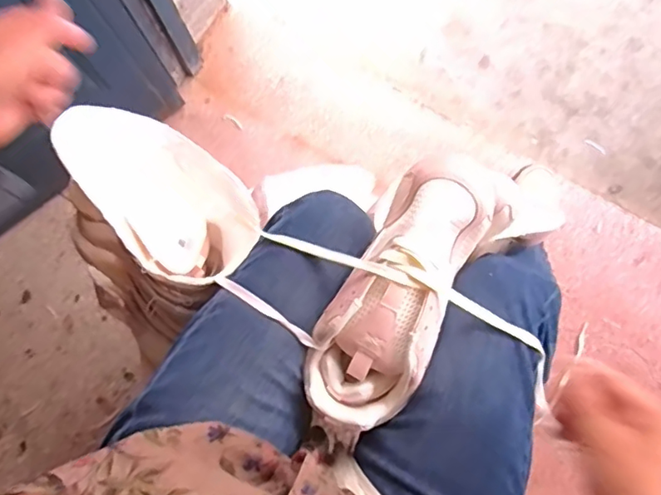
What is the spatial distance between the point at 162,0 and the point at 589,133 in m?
0.772

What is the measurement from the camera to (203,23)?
1.064 metres

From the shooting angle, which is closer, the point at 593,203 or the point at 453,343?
the point at 453,343

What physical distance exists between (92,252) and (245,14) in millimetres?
692

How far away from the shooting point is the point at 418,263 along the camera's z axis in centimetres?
44.1

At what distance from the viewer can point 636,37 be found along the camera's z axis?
1.075 meters

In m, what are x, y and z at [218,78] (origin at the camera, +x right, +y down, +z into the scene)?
(-0.217, -0.326, 1.066)

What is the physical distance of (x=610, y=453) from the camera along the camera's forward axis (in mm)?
326

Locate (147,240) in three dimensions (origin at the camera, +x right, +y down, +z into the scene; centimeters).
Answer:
(-18.5, -0.7, 55.7)

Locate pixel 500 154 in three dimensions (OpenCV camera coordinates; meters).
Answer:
(0.297, -0.164, 0.975)

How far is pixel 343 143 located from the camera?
39.51 inches

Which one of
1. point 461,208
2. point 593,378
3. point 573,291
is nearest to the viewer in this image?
point 593,378

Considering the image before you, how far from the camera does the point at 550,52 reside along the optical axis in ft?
3.496

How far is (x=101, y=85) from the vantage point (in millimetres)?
852

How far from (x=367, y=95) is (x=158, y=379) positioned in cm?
72.0

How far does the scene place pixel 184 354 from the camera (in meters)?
0.472

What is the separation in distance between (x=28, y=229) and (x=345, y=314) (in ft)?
2.628

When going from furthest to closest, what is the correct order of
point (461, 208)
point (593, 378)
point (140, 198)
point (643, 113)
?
point (643, 113)
point (140, 198)
point (461, 208)
point (593, 378)

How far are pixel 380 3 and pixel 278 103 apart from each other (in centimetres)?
31.1

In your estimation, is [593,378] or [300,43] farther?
[300,43]

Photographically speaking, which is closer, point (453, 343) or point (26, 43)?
point (26, 43)

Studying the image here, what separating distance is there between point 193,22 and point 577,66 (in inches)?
28.78

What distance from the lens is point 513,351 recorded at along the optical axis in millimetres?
461
